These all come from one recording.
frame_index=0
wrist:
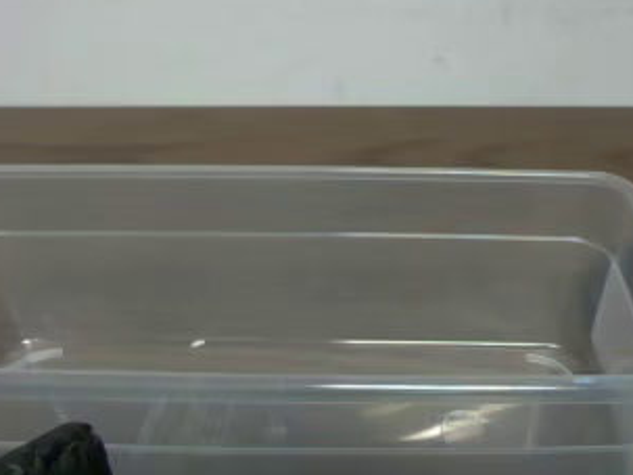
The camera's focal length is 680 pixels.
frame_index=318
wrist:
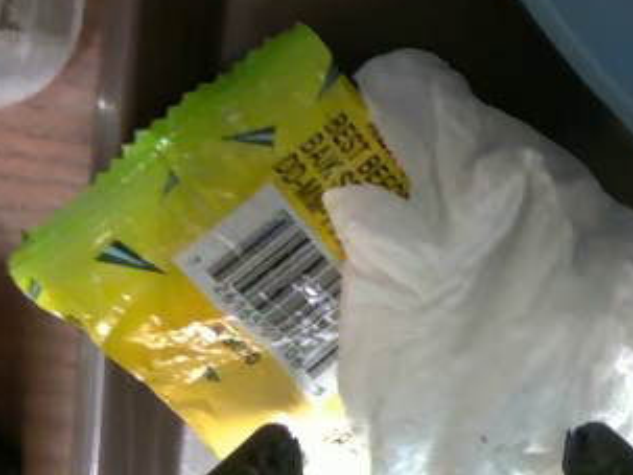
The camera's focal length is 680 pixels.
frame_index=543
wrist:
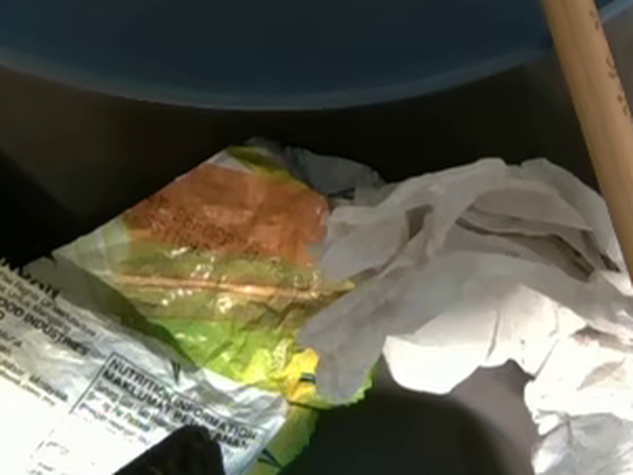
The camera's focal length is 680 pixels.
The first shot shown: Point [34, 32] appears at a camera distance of 60.7 centimetres.
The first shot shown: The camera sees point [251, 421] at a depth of 21.3 centimetres.
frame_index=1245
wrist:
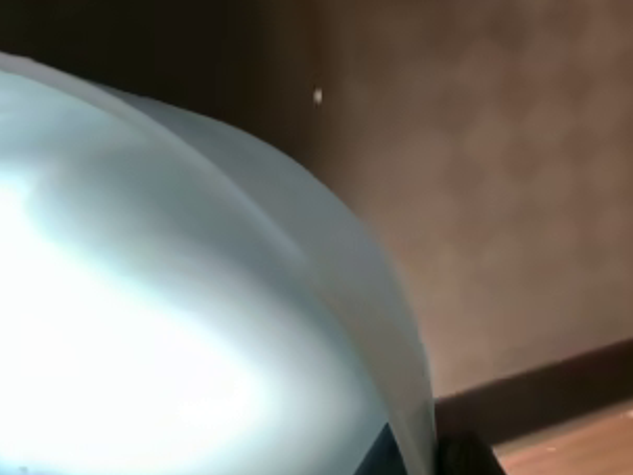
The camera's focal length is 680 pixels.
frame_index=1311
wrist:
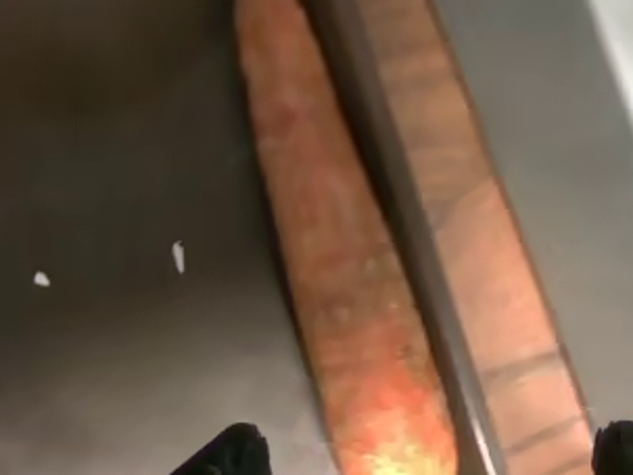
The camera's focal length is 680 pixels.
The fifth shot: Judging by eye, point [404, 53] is 17.1 centimetres from the camera.
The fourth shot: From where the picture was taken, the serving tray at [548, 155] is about 17.9 centimetres away.
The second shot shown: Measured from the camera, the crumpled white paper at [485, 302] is 9.1 centimetres away.
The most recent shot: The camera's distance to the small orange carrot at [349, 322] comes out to 14.1 centimetres.
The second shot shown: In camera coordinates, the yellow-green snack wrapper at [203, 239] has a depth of 10.0 centimetres.
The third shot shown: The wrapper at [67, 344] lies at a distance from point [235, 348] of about 3.1 centimetres.
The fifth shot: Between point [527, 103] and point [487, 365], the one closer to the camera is point [527, 103].
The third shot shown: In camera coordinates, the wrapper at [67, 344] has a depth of 12.8 centimetres.
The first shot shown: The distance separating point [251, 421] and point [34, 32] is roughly 50.3 centimetres.
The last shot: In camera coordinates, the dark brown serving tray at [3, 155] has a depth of 15.3 centimetres.
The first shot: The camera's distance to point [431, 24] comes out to 56.0 centimetres.
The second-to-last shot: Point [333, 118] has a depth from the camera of 16.8 centimetres.
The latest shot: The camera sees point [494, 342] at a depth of 17.5 centimetres.
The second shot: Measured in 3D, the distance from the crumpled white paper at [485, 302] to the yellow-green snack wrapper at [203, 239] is 4.1 centimetres.
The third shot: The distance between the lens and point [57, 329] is 12.8 centimetres.
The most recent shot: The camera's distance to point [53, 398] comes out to 15.4 centimetres.
